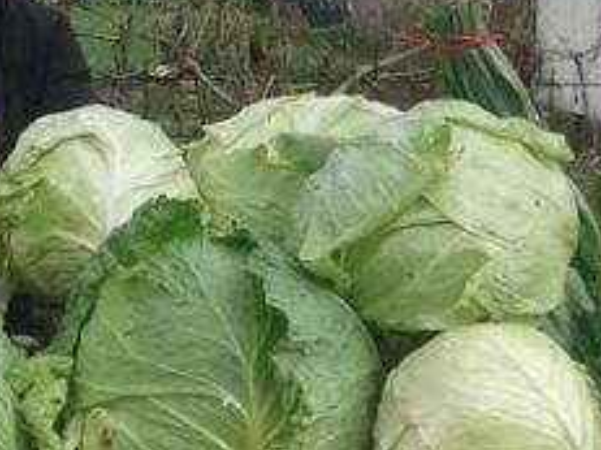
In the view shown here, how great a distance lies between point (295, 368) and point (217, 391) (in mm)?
127

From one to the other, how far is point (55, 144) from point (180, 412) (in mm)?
652

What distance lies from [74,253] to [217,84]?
4017mm

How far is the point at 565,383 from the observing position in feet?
7.92

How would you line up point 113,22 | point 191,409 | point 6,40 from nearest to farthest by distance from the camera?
point 191,409, point 6,40, point 113,22

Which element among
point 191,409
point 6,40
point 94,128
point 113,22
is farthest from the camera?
point 113,22

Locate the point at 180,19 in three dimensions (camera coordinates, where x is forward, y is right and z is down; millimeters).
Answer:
(6461, -523, -901)

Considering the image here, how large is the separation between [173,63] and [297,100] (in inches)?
132

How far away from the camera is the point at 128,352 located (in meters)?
2.37

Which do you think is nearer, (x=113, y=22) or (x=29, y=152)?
(x=29, y=152)

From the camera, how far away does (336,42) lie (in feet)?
25.0

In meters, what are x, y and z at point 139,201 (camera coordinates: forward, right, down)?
(2.71, -0.30, -0.04)

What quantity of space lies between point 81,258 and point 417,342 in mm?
619

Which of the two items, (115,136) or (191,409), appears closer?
(191,409)

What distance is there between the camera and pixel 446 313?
2.51 meters

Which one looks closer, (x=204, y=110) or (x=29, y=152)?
(x=29, y=152)

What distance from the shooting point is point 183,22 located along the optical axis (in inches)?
253

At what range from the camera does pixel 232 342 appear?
7.65 ft

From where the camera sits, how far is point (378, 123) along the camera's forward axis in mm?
2811

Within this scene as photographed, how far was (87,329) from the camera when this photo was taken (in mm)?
2428

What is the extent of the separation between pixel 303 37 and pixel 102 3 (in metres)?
0.99

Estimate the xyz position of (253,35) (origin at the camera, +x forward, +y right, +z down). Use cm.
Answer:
(662, -21, -85)

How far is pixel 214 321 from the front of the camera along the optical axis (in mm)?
2341
